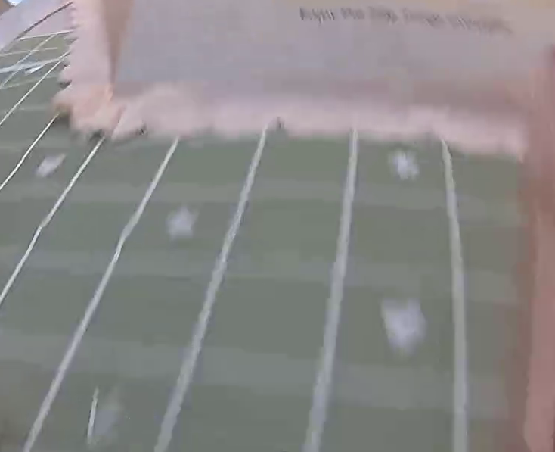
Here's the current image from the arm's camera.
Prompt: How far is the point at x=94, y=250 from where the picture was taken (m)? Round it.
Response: 0.25 m

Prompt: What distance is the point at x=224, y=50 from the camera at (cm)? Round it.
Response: 32 cm

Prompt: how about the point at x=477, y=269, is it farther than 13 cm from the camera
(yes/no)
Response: yes

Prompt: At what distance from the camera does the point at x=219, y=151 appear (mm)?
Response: 298 mm

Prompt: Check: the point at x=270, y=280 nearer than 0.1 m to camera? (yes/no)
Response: no

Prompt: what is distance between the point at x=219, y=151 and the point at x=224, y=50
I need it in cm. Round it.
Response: 7 cm

